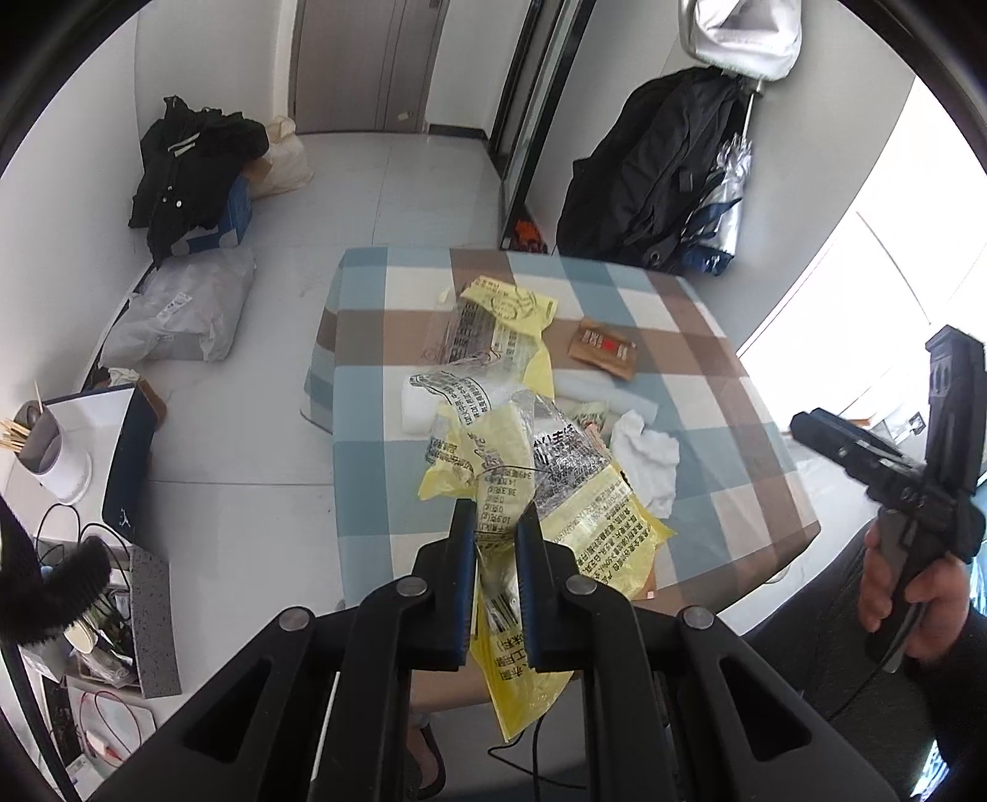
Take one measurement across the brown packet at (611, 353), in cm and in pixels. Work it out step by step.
Real size ≈ 6.3 cm
Endpoints: (573, 335), (635, 365)
Size in the image = √((635 - 573)² + (365 - 335)²) = 69 px
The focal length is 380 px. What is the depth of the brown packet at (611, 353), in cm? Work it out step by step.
Distance from the camera = focal length · real size / size in the image = 380 · 6.3 / 69 = 34.7 cm
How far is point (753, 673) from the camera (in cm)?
4.5
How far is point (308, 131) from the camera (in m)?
1.623
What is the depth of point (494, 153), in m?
1.733
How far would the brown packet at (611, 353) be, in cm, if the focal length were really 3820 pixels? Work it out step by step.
Distance from the camera = focal length · real size / size in the image = 3820 · 6.3 / 69 = 348.8 cm
